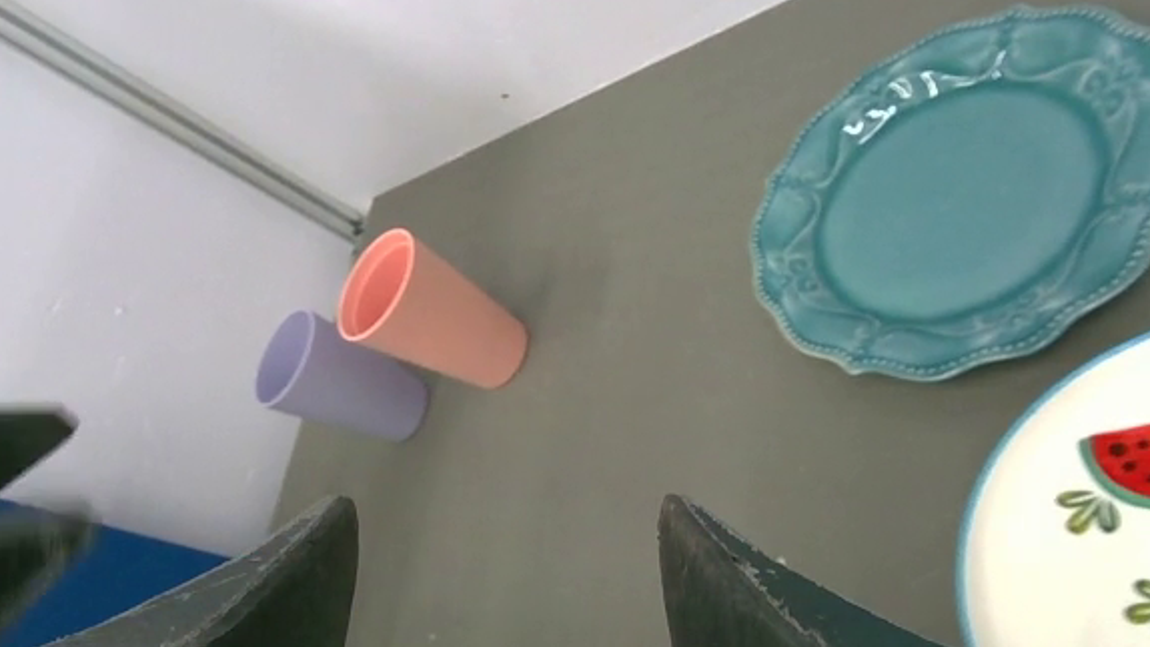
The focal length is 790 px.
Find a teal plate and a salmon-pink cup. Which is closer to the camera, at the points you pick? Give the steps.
Teal plate: pixel (970, 201), depth ≈ 39.1 cm
Salmon-pink cup: pixel (409, 307), depth ≈ 53.3 cm
Comparison: 39.1 < 53.3
Closer to the camera: teal plate
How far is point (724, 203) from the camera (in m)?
0.523
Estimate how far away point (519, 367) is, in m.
0.615
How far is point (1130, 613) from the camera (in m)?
0.287
